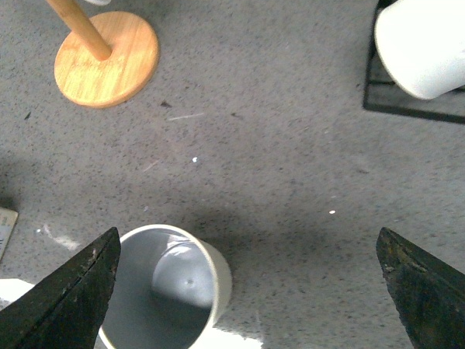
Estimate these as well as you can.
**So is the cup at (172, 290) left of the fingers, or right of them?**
Left.

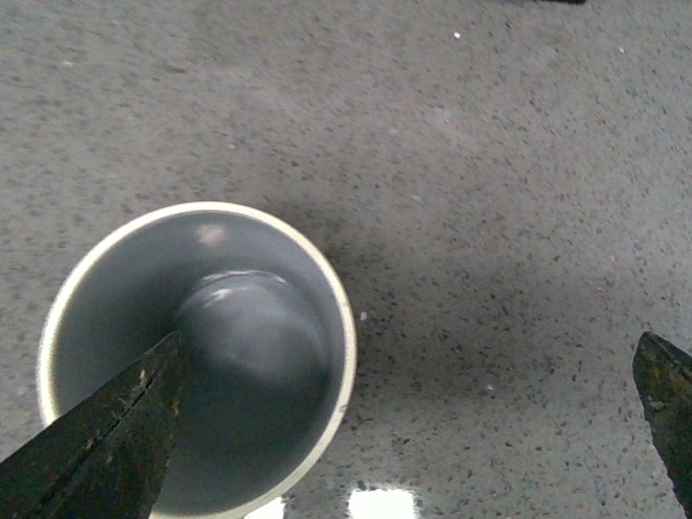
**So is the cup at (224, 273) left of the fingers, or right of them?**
Left.

